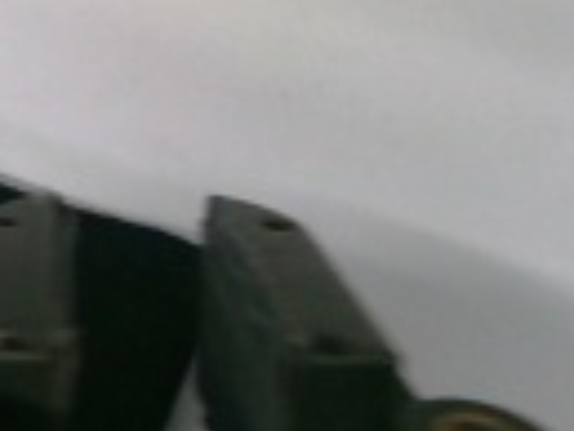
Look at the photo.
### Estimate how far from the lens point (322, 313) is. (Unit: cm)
Maybe 8.3 cm.

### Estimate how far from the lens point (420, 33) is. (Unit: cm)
Maybe 16.2 cm.

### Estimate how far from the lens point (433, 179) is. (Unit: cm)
Maybe 15.3 cm.

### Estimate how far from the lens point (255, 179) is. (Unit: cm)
Maybe 15.3 cm.

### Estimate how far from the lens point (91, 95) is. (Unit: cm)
Maybe 15.8 cm.

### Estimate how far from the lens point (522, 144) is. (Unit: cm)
Maybe 15.5 cm.

